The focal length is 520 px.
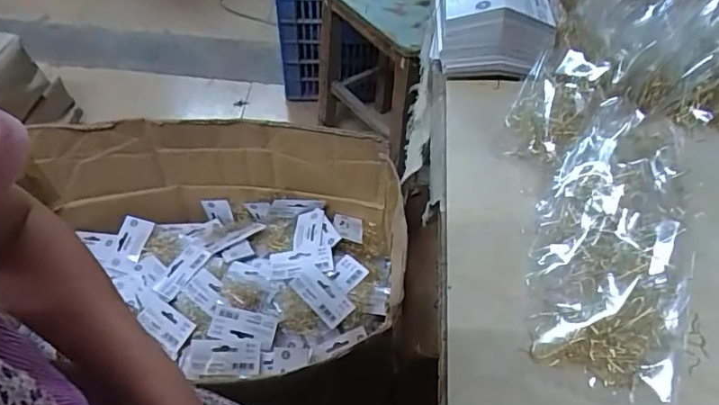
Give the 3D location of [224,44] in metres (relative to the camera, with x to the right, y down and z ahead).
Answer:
(-0.439, -0.512, 1.752)

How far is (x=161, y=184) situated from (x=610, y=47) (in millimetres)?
752

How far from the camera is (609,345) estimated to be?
1.018ft

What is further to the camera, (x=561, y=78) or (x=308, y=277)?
(x=308, y=277)

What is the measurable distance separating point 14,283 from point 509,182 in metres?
0.355

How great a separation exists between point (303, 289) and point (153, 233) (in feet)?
1.053

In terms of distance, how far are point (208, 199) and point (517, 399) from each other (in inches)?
30.49

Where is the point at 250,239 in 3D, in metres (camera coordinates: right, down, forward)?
(-0.189, 0.066, 0.913)

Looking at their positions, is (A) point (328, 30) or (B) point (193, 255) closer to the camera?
(B) point (193, 255)

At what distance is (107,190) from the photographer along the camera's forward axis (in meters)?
0.908

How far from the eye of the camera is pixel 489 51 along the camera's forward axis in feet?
1.538

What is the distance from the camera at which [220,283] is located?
32.83 inches

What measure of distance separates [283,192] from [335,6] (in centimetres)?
49.7

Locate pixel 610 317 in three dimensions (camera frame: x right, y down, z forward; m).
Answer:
(0.156, 0.072, 0.316)

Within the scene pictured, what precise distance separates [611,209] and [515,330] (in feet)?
0.372

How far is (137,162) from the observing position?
893 millimetres

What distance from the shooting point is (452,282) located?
13.67 inches

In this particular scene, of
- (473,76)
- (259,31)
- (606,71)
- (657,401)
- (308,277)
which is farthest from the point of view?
(259,31)

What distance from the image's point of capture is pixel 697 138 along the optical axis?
443 mm

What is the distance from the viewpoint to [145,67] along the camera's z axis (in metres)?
1.665

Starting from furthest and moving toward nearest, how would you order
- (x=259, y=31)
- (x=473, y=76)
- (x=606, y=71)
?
1. (x=259, y=31)
2. (x=473, y=76)
3. (x=606, y=71)

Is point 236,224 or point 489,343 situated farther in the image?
point 236,224

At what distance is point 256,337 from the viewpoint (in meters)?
0.779
